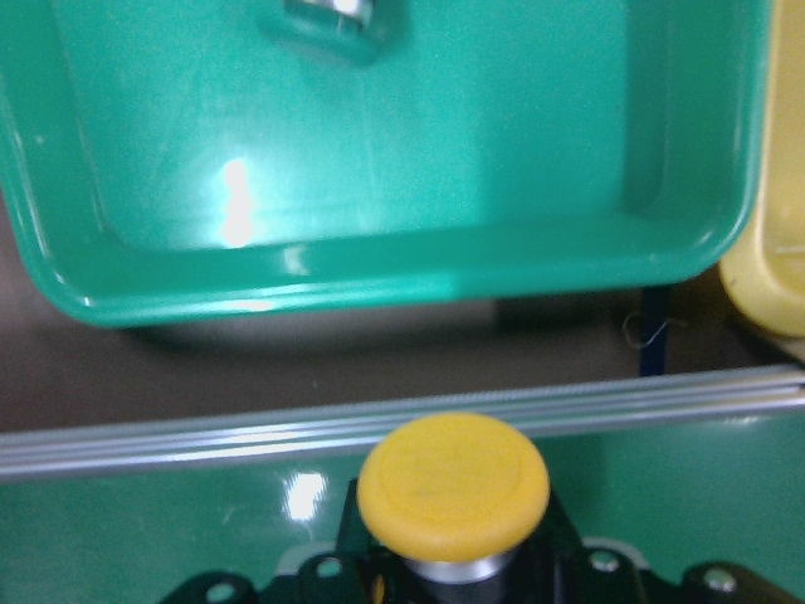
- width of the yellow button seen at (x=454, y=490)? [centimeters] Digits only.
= 3.9
